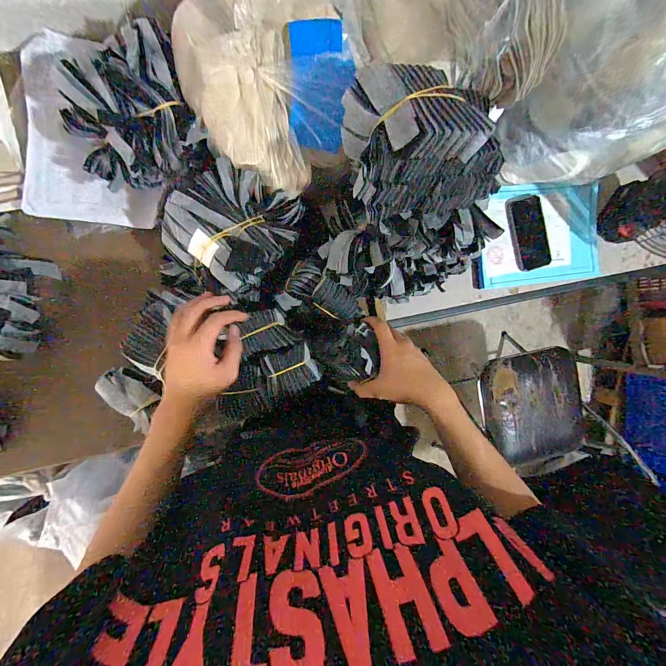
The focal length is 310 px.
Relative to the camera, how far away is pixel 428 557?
0.224 meters

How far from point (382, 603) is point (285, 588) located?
6.5cm

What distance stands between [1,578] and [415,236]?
230.7cm

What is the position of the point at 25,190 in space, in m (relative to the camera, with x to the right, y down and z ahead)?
(-0.517, -0.239, 0.521)

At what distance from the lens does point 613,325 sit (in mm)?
1504

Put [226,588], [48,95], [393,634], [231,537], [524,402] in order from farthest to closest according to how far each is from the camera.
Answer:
[524,402]
[48,95]
[231,537]
[226,588]
[393,634]

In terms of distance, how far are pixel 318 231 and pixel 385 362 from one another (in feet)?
0.779

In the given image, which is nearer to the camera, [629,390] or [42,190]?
[42,190]

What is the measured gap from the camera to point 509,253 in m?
0.665

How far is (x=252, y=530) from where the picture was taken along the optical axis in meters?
0.264

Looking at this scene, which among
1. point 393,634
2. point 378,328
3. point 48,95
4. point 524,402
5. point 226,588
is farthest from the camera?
point 524,402

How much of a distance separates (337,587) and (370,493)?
0.081 meters

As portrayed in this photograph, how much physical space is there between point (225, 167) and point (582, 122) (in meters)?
0.583

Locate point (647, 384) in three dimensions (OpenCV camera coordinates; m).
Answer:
(1.422, 0.232, 1.405)

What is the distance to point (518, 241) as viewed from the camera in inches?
26.21

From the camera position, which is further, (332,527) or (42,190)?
(42,190)

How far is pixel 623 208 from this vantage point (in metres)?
0.734

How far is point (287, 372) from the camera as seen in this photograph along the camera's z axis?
466 mm

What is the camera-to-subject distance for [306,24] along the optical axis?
0.401m

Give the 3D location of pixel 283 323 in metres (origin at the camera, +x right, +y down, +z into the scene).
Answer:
(-0.076, -0.015, 0.477)

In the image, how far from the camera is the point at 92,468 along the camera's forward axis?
0.607m

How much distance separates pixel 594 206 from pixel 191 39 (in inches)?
32.86

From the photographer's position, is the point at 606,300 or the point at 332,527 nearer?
the point at 332,527
